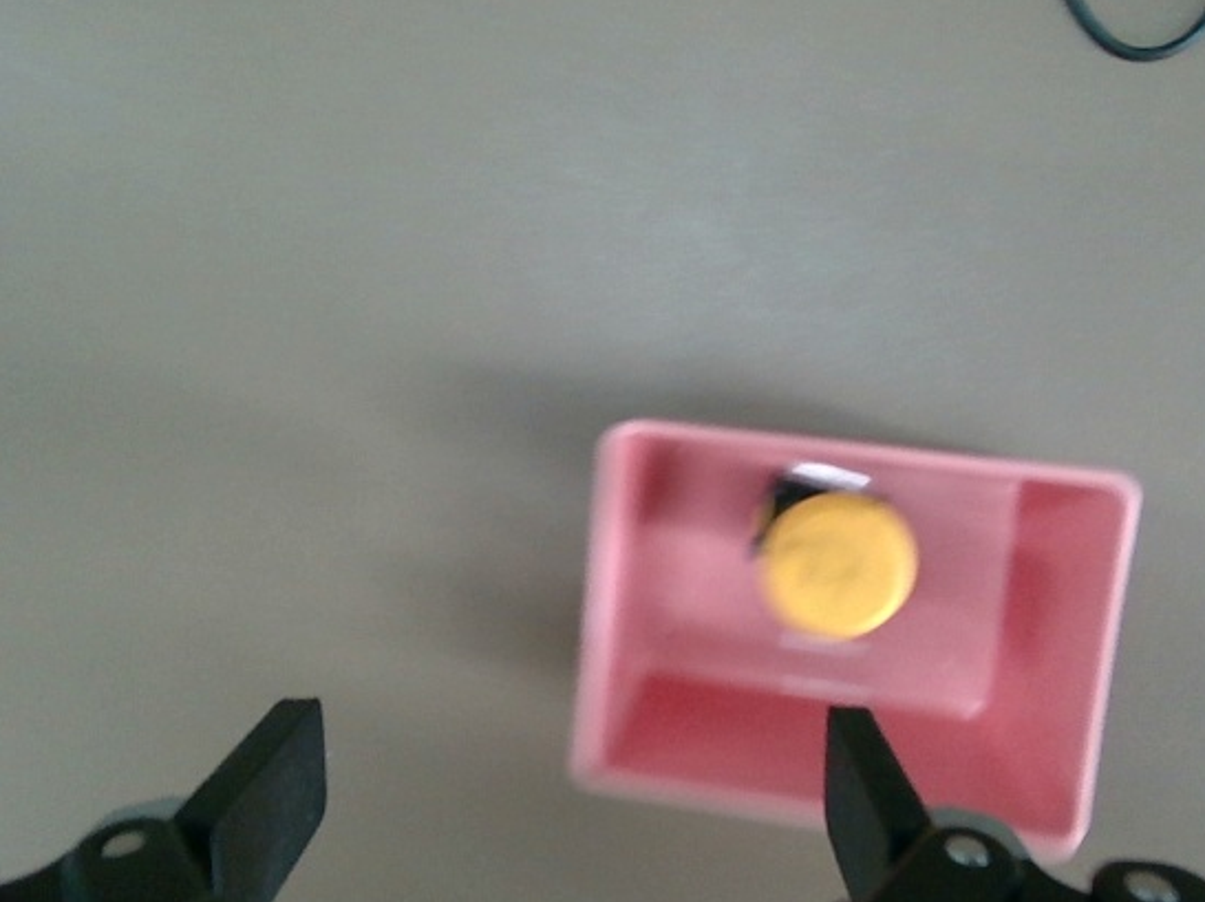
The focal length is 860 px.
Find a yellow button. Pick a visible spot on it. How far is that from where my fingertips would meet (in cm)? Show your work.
Where the fingertips would meet: at (582, 726), depth ≈ 16.4 cm
Yellow button: at (833, 563), depth ≈ 22.7 cm
Ahead = object depth − fingertip depth = 22.7 − 16.4 = 6.3 cm
Right of the fingertips ≈ 6.2 cm
Down from the fingertips ≈ -2.0 cm
Straight-line distance = √(ahead² + right² + down²) = √(6.3² + 6.2² + (-2.0)²) = 9.1 cm
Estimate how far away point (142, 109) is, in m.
0.326
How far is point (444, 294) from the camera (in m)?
0.318
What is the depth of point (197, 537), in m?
0.339
